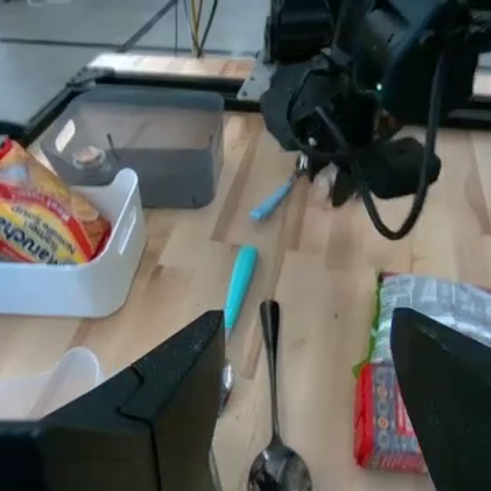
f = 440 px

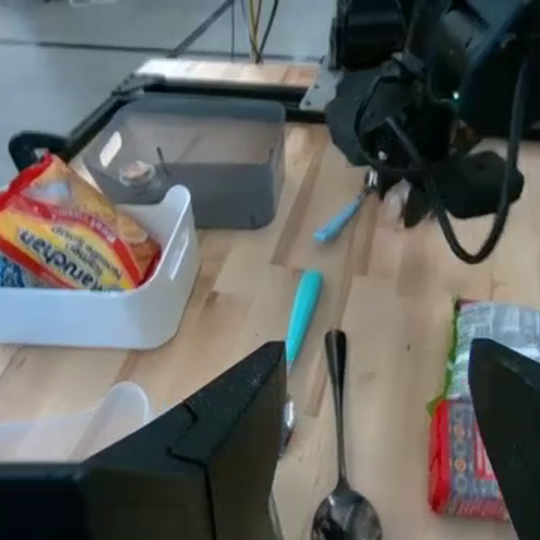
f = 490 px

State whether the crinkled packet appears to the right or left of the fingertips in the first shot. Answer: left
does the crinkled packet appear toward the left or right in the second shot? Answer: left
